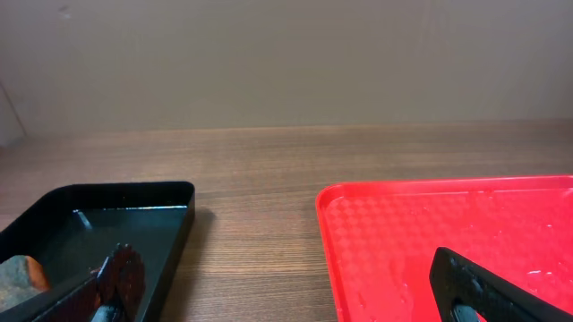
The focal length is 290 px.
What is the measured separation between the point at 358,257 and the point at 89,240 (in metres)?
0.309

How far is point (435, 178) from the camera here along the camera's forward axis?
442 millimetres

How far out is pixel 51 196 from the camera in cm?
35.3

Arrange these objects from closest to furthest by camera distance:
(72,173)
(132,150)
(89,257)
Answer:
1. (89,257)
2. (72,173)
3. (132,150)

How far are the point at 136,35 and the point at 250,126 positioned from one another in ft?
0.876

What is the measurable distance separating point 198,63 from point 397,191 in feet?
1.387

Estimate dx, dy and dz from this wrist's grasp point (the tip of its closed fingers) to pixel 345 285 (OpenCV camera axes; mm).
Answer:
(57, 86, 185)

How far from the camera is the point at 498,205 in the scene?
0.379 metres

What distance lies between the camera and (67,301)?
0.064 m

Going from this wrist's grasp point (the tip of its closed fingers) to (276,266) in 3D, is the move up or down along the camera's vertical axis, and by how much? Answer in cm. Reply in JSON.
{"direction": "down", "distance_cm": 7.6}

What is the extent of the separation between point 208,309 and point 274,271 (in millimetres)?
72

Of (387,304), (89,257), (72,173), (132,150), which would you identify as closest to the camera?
(387,304)

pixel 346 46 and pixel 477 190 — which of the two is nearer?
pixel 477 190

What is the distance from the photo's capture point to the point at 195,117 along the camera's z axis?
607 millimetres

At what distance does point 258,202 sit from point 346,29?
357 millimetres

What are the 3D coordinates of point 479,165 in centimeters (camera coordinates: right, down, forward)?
(31.6, 0.5, 47.3)

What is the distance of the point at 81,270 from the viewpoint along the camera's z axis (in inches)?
11.87

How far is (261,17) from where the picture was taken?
1.684 ft

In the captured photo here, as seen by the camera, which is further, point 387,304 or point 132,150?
point 132,150

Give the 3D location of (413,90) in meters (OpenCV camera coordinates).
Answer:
(0.258, -0.146, 0.593)

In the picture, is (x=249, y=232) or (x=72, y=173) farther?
(x=72, y=173)

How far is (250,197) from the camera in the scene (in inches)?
16.15

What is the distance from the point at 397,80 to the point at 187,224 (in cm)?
47.9

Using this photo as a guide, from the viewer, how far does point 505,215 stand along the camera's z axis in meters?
0.363

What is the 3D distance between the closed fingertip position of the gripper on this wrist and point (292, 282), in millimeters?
209

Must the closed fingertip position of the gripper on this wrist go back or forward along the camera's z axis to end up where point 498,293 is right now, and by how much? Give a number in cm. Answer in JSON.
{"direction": "back", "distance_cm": 3.0}

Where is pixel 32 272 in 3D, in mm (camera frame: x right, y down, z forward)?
(-243, 106, 275)
